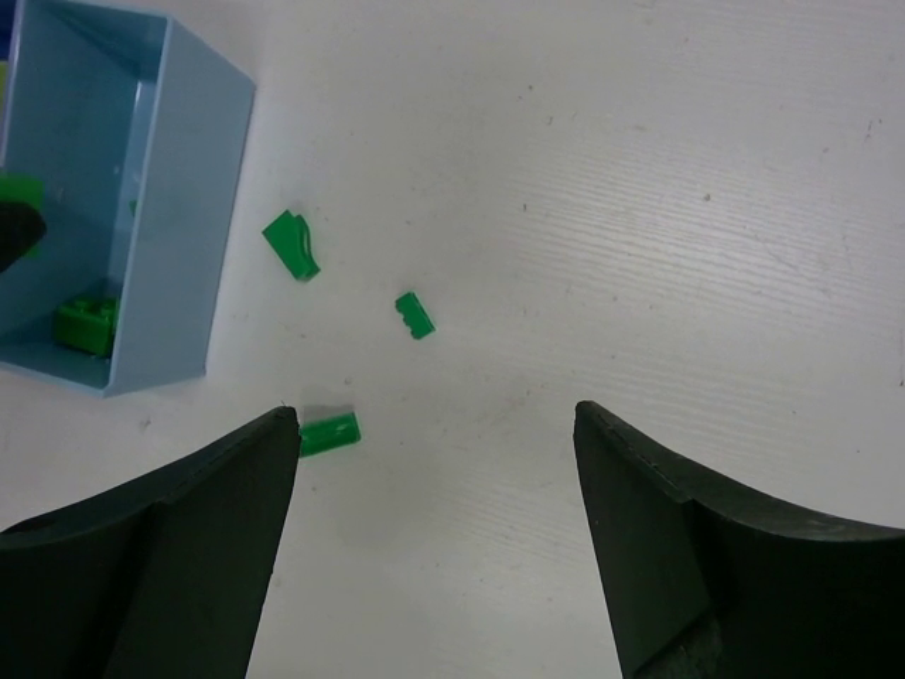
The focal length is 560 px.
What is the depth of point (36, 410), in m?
0.336
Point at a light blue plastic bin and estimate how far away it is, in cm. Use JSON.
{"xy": [127, 112], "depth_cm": 30.1}
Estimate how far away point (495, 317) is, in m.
0.286
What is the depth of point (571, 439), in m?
0.284
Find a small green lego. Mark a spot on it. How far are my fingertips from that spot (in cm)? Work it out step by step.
Where the fingertips would meet: pixel (435, 416), depth ≈ 14.9 cm
Small green lego: pixel (410, 307), depth ≈ 28.6 cm
Forward = object depth - fingertip depth = 28.6 - 14.9 = 13.7 cm
Right of the fingertips ≈ -1.8 cm
Down from the fingertips ≈ -3.8 cm
Distance = sqrt(forward^2 + right^2 + down^2) = sqrt(13.7^2 + (-1.8)^2 + (-3.8)^2) = 14.3 cm
